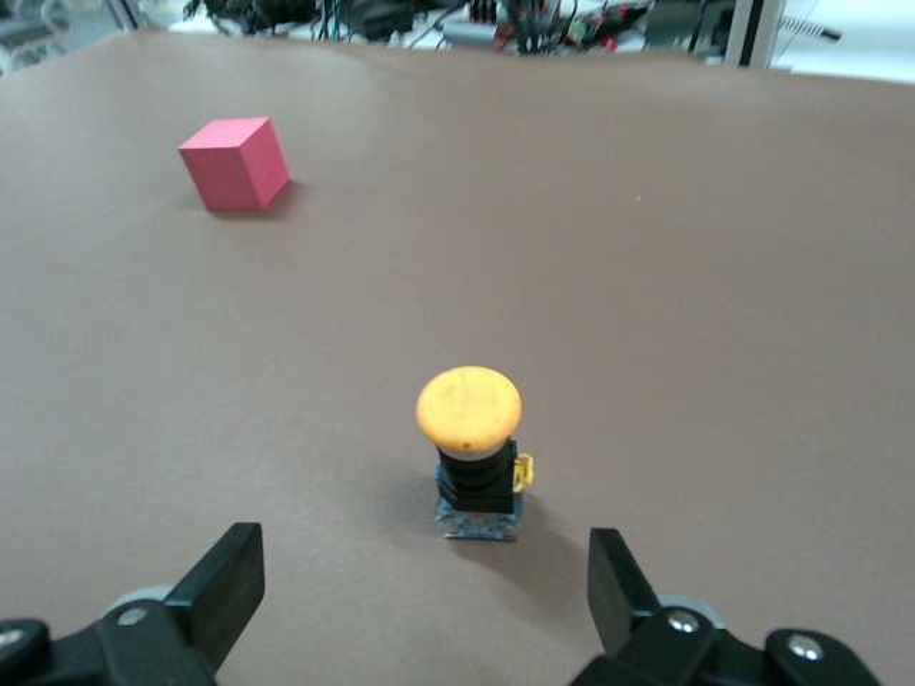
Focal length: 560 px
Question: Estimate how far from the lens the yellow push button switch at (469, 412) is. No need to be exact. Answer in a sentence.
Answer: Looking through the camera, the yellow push button switch at (469, 412) is about 19 centimeters away.

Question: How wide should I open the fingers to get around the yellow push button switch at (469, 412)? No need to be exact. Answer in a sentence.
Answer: The yellow push button switch at (469, 412) is roughly 3 centimeters across.

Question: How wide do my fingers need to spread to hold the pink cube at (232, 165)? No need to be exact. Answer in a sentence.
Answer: Width-wise, the pink cube at (232, 165) comes in at 8 centimeters.

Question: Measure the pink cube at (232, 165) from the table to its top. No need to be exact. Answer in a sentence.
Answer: In this pose, the height of the pink cube at (232, 165) is 6 centimeters.

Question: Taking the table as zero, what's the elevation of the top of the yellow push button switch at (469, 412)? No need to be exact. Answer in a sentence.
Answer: Measured up from the table, the highest point of the yellow push button switch at (469, 412) is at 8 centimeters.

